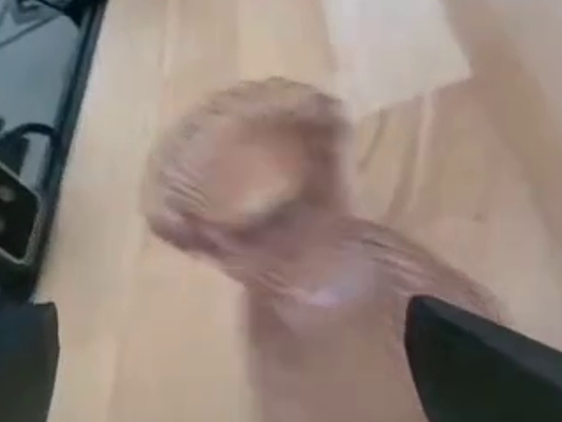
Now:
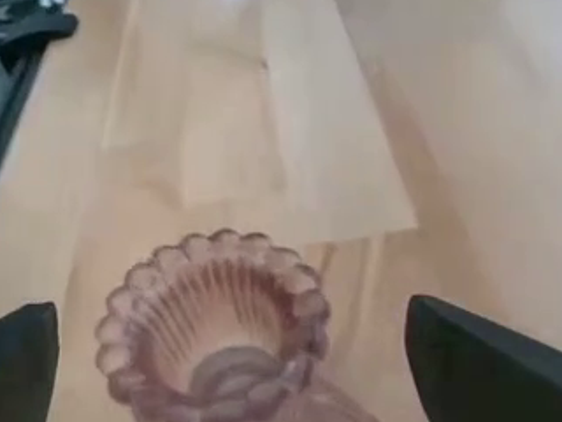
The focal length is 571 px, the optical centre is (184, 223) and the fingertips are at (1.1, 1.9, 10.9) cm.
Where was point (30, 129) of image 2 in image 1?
[101, 71]
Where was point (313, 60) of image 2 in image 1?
out of view
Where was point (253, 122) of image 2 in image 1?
[303, 13]
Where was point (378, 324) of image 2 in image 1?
[435, 173]
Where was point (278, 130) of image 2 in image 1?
[328, 16]
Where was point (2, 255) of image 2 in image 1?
[90, 188]
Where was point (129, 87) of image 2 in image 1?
[183, 9]
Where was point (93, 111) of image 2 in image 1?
[154, 42]
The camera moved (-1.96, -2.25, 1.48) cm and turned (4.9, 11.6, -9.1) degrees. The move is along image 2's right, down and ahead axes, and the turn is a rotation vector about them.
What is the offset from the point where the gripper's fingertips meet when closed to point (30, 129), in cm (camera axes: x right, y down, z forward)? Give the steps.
In image 1: (101, 71)
Lens distortion: small
Corrected for the turn = (101, 71) rotated by (-4.9, -11.6, 9.1) degrees = (4, 96)
Parallax in y = 96 − 129 = -33 px
Pixels from centre = 96 − 223 = -127 px
Depth = (focal length × move down − pixels from centre × move ahead) ÷ parallax = (571 × (-2.25) − (-127) × 1.48) ÷ (-33) = (-1284.75 − (-187.96)) ÷ (-33) = -1096.79 ÷ (-33) = 33.2 cm
Right of the camera = (x − centre x) × depth ÷ focal length = (30 − 184) × 33.2 ÷ 571 = -9.0 cm
Down from the camera = (y − centre y) × depth ÷ focal length = (129 − 223) × 33.2 ÷ 571 = -5.5 cm
Offset = (right, down, depth) − fingertips = (-9.0, -5.5, 33.2) − (1.1, 1.9, 10.9) = (-10.1, -7.4, 22.3) cm
If I closed now, would that point be between the fingertips? no
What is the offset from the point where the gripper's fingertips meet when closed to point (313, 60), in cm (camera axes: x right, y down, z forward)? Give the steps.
In image 1: out of view, so can't triangulate
Depth ≈ 30.3 cm
Right of the camera = (x − centre x) × depth ÷ focal length = (313 − 184) × 30.3 ÷ 571 = 6.8 cm
Down from the camera = (y − centre y) × depth ÷ focal length = (60 − 223) × 30.3 ÷ 571 = -8.6 cm
Offset = (right, down, depth) − fingertips = (6.8, -8.6, 30.3) − (1.1, 1.9, 10.9) = (5.7, -10.5, 19.4) cm
If I closed now, would that point be between the fingertips? no
